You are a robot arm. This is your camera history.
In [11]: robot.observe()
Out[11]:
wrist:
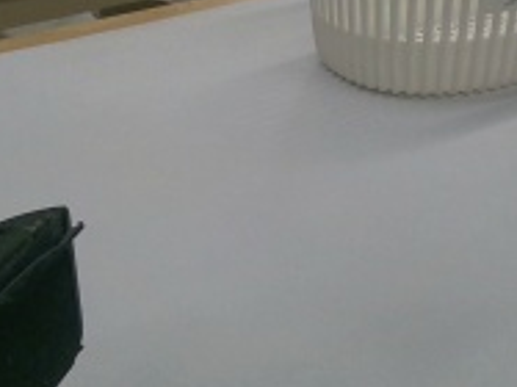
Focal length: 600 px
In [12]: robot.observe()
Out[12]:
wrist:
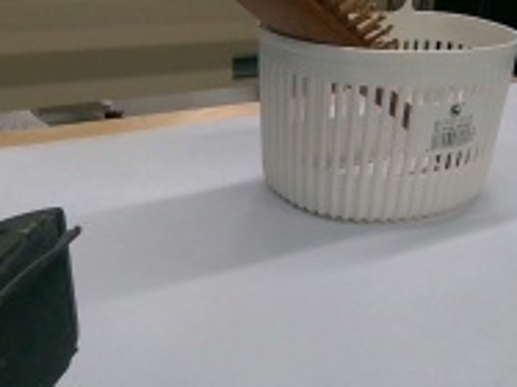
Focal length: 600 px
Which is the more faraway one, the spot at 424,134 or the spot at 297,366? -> The spot at 424,134
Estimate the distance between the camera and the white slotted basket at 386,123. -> 31 centimetres
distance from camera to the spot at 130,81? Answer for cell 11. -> 35 centimetres
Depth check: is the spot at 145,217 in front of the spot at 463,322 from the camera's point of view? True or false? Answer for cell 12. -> False
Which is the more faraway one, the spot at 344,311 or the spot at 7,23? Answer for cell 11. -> The spot at 7,23
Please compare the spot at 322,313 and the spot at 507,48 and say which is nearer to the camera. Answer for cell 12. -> The spot at 322,313
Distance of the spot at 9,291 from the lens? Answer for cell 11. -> 7 centimetres
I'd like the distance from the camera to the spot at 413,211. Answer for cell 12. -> 34 centimetres
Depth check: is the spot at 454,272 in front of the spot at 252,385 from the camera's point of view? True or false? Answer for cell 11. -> False
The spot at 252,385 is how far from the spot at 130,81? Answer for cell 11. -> 23 centimetres
